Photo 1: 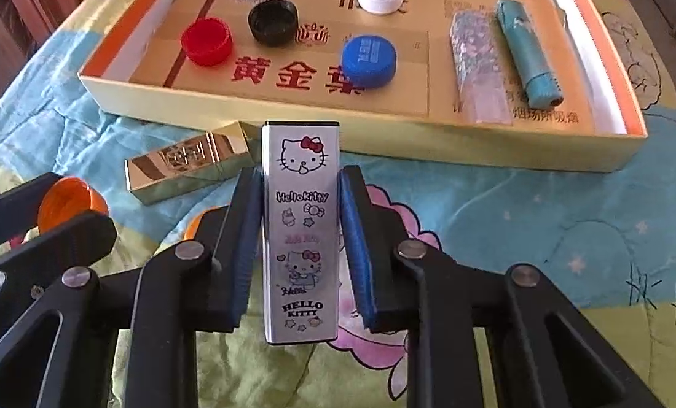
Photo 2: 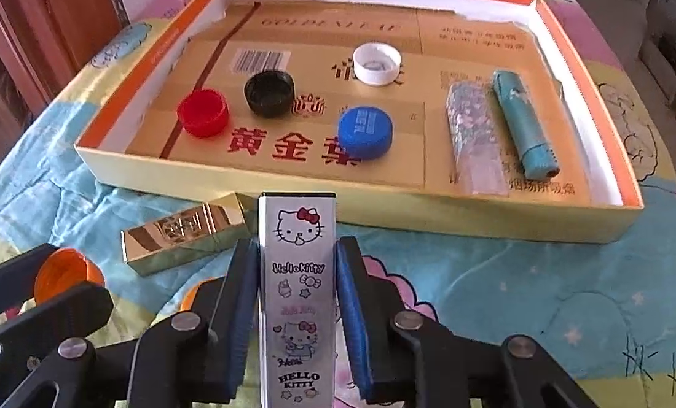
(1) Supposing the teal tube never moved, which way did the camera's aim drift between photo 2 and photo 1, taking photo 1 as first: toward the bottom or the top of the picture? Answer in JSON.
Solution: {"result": "the top"}
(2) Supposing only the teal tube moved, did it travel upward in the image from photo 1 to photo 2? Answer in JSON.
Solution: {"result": "no"}
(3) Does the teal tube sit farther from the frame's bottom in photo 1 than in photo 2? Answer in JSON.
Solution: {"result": "yes"}
